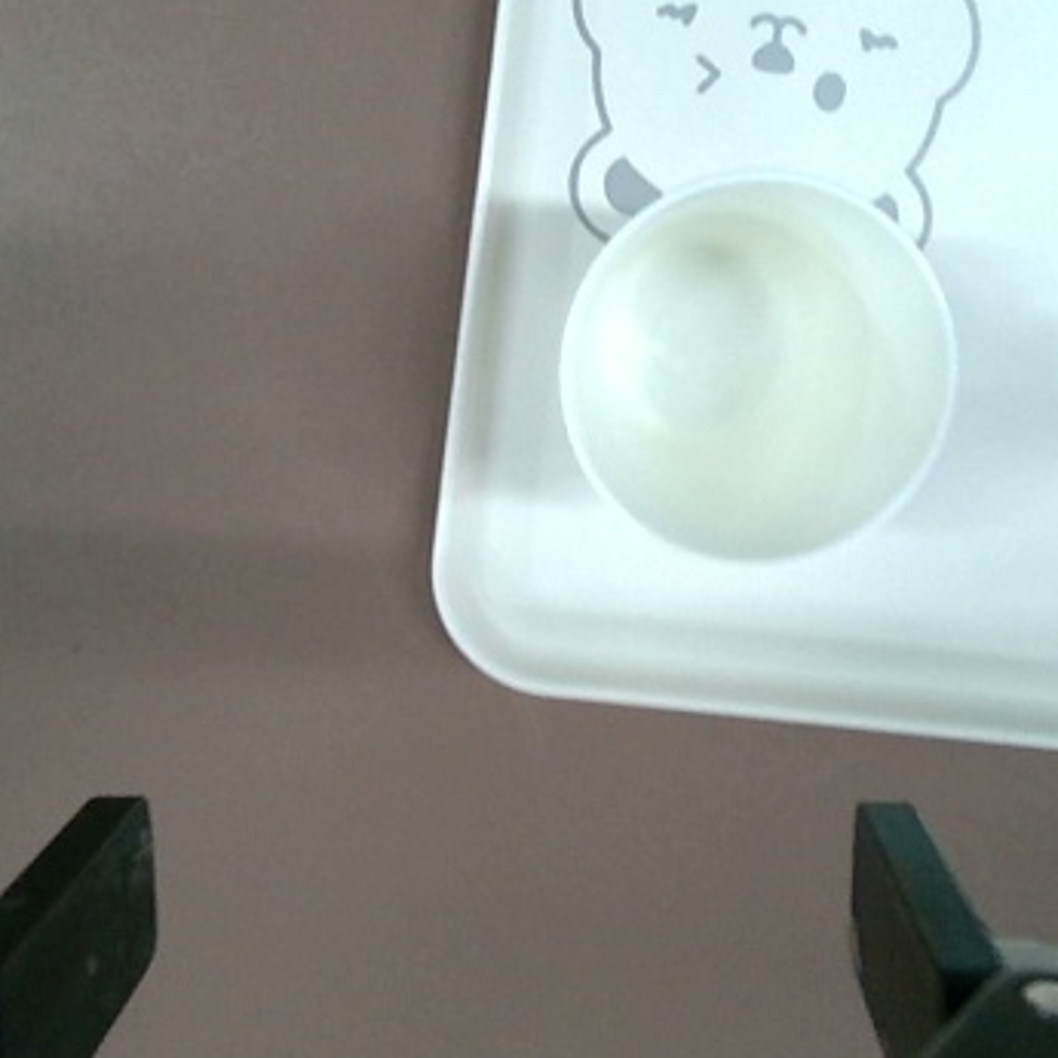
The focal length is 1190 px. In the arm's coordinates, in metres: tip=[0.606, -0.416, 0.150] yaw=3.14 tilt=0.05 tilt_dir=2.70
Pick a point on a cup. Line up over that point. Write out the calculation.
Cup: pixel (759, 363)
Where the gripper would land: (511, 591)
Error right in the image ≈ 0.066 m
Error up in the image ≈ 0.058 m
Image right, in the arm's axes = (cos(yaw), sin(yaw)) = (cos(3.14), sin(3.14)) = (-1.000, 0.002)
Image up, in the arm's axes = (-sin(yaw), cos(yaw)) = (-0.002, -1.000)
Move = error right * image right + error up * image up = 0.066 * (-1.000, 0.002) + 0.058 * (-0.002, -1.000) = (-0.066, -0.058) m
New position = tip + move = (0.606, -0.416) + (-0.066, -0.058) = (0.540, -0.474) m
Length of the move = sqrt((-0.066)^2 + (-0.058)^2) = 0.088 m
Already lined up (within 0.02 m)? 0.088 >= 0.02, so no
